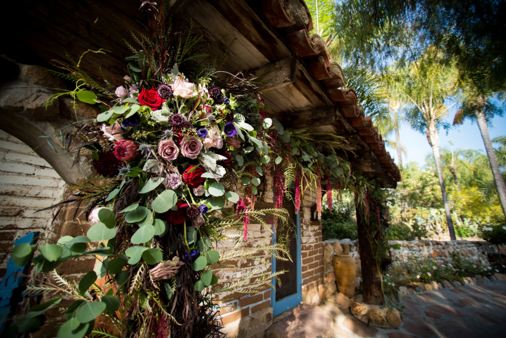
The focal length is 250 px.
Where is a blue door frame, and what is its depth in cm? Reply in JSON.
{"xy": [294, 296], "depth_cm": 372.0}
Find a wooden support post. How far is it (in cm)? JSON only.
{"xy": [367, 262], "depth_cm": 448.5}
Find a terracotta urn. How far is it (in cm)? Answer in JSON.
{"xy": [345, 272], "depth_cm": 452.5}
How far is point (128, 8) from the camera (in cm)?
165.1
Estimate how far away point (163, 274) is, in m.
1.431
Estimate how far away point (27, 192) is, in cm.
216.8
